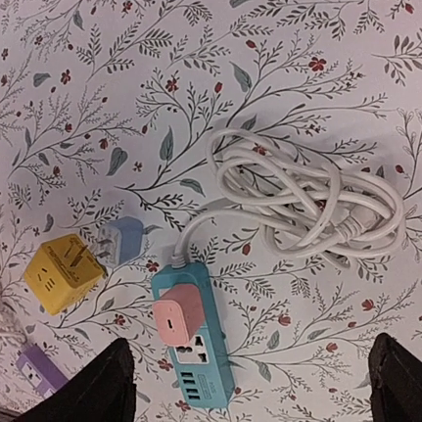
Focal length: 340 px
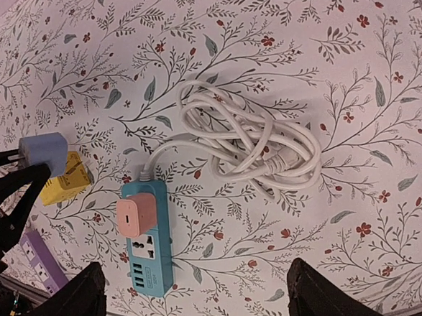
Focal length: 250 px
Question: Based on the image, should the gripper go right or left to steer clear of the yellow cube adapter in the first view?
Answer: right

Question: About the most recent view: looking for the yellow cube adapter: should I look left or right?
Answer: left

